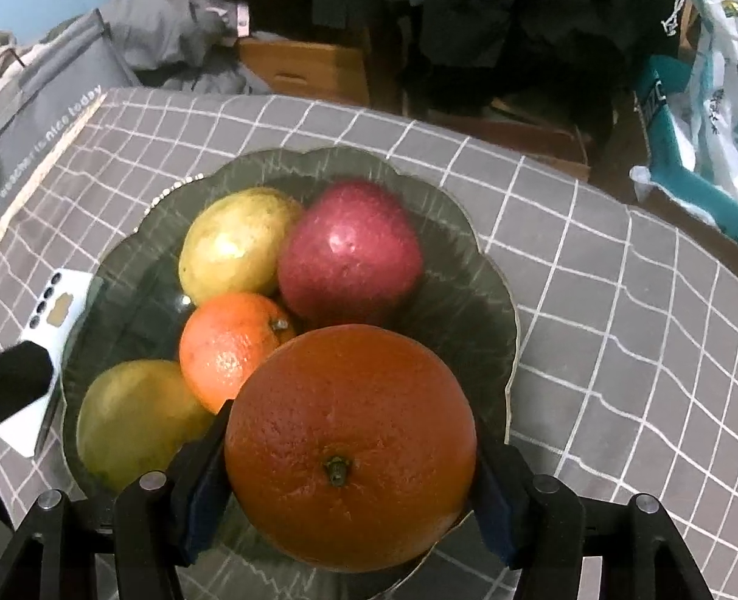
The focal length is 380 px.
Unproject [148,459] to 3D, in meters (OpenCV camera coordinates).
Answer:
(-0.098, 0.071, 0.136)

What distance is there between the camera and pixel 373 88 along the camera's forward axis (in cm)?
64.1

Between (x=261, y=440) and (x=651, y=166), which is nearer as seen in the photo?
(x=261, y=440)

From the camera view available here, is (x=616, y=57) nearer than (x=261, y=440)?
No

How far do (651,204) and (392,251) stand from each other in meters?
0.34

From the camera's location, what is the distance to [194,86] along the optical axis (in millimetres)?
607

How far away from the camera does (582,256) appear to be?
0.19 metres

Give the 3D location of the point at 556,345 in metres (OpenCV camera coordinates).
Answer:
(0.095, 0.022, 0.172)

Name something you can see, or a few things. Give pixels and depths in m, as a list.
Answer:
- big orange (351,450): 0.072 m

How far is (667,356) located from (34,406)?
417 millimetres

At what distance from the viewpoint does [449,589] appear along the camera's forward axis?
124 millimetres

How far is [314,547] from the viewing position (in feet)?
0.22

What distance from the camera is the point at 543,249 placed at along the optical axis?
0.653 feet

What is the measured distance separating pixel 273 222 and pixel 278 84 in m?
0.72

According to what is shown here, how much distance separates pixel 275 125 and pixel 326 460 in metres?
0.27

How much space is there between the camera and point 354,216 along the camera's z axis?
0.15 m

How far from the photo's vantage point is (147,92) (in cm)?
31.2

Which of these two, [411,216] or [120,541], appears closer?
[120,541]
